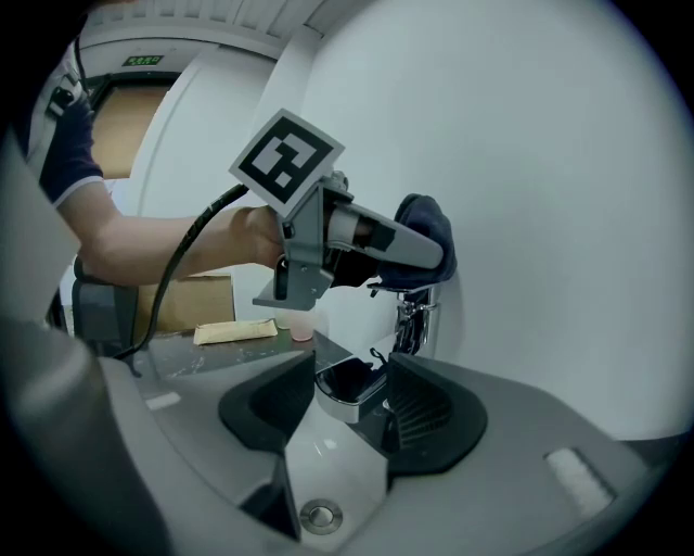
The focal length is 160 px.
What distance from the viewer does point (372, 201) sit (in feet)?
0.991

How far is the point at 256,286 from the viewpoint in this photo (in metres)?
0.523

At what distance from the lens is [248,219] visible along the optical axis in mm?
135

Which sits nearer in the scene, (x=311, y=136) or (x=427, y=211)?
(x=311, y=136)

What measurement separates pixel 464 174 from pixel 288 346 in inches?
17.68

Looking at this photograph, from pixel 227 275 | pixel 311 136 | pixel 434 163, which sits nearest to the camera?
pixel 311 136

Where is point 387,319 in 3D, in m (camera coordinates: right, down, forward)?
(0.071, 0.084, 0.281)

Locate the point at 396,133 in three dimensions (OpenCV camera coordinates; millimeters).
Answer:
(93, -269, 252)

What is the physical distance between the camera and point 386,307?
0.284m

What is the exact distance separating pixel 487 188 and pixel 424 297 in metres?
0.166

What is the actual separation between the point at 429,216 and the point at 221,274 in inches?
33.73

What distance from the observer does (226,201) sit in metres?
0.113

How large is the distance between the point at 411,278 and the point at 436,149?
22.3cm

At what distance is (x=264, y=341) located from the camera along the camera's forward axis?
0.345 metres

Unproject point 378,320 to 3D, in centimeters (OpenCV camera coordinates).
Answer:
(5.8, 9.1, 29.6)

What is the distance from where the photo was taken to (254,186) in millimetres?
98

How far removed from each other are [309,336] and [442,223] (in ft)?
1.186

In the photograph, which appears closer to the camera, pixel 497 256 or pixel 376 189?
pixel 497 256

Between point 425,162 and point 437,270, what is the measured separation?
19.7cm

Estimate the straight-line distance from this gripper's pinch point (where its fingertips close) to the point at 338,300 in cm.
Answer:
27.6

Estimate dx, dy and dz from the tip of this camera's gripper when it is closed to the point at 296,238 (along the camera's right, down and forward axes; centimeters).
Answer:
(-3.0, -7.7, 0.5)

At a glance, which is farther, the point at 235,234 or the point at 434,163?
the point at 434,163

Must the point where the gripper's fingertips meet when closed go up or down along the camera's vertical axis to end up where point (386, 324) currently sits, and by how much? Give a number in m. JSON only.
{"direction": "down", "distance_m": 0.040}

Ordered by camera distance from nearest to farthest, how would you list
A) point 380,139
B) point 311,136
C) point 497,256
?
point 311,136 < point 497,256 < point 380,139

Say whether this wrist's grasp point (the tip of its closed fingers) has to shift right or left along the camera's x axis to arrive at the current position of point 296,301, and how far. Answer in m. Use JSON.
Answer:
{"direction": "left", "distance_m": 0.042}

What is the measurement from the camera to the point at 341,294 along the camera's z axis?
1.235ft

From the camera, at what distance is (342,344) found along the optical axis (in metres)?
0.373
